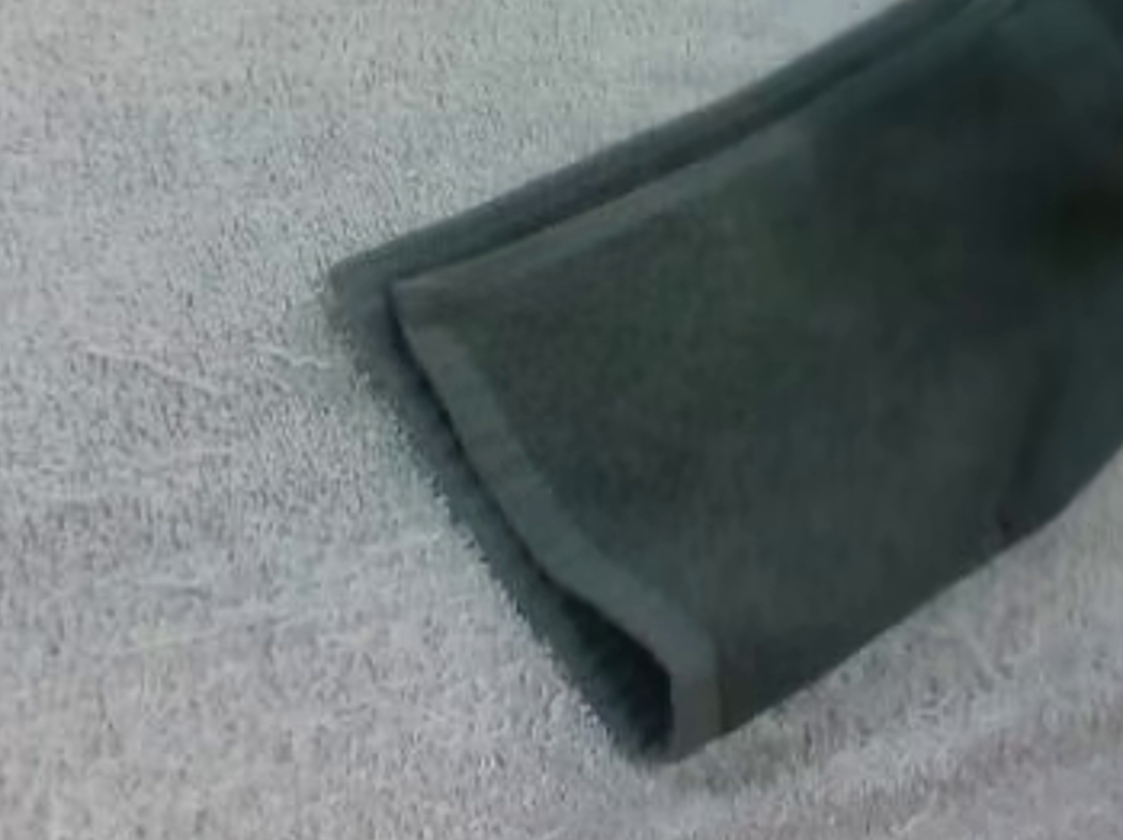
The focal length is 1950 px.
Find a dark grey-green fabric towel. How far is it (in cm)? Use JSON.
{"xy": [752, 376], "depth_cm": 43.2}
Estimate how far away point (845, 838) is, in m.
0.409
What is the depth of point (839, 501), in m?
0.431
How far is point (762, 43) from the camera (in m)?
0.505
